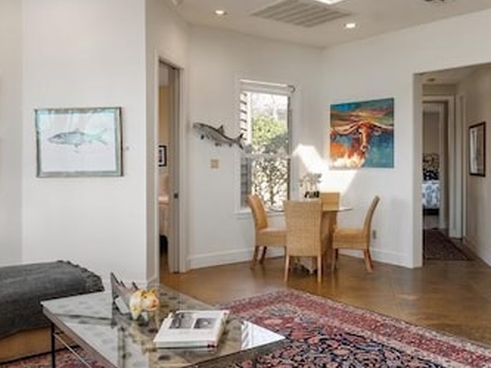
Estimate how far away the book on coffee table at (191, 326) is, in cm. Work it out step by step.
Endpoints: (158, 330), (224, 330)
Physical size ≈ 31.0 cm
Size in pixels = 224 − 158 = 66 px
Focal length ≈ 520 px
Distance = focal length × physical size / size in pixels = 520 × 31.0 / 66 = 244.2 cm
